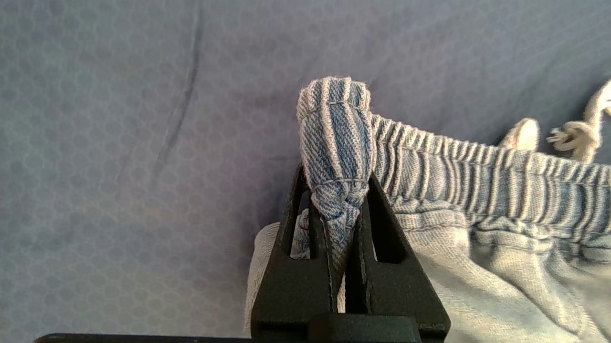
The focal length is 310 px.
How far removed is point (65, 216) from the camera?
0.519 ft

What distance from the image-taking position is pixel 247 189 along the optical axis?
185mm

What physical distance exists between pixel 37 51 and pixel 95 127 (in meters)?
0.043

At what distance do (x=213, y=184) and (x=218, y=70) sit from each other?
66 millimetres

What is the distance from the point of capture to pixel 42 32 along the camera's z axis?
14.9cm

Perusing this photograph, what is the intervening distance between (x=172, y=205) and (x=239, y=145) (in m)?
0.051

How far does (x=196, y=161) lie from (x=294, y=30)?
100mm

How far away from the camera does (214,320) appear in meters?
0.182

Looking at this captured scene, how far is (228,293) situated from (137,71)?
13.6 cm

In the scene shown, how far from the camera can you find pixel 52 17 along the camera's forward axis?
0.149 metres

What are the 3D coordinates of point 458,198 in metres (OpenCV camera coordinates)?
(0.082, 0.012, 0.166)

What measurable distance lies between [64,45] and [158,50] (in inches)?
1.69

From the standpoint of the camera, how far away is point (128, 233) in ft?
0.554

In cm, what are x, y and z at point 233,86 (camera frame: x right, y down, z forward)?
(-4.3, -5.2, 18.1)

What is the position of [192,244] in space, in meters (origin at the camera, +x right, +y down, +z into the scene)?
(-0.066, 0.040, 0.178)

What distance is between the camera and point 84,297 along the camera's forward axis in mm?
163

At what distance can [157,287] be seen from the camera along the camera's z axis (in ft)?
0.571

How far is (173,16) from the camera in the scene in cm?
16.8
